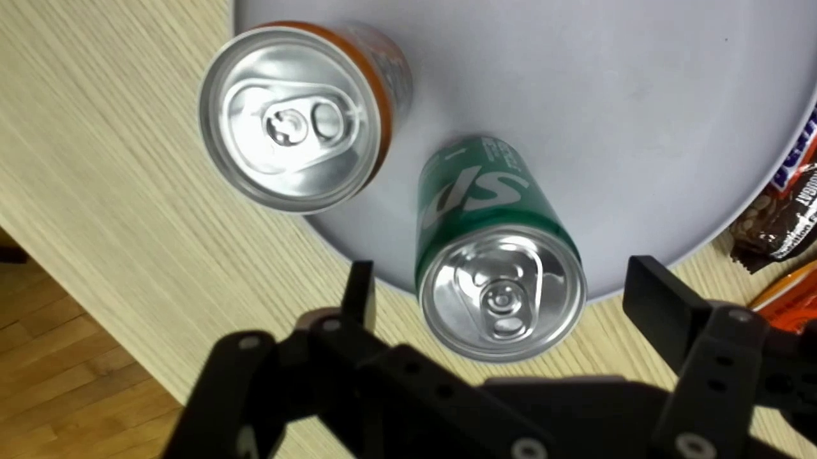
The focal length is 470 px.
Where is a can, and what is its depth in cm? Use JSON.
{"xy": [500, 275], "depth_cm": 14.6}
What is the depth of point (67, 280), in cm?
28.1
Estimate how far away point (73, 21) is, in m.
0.226
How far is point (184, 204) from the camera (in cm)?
25.9
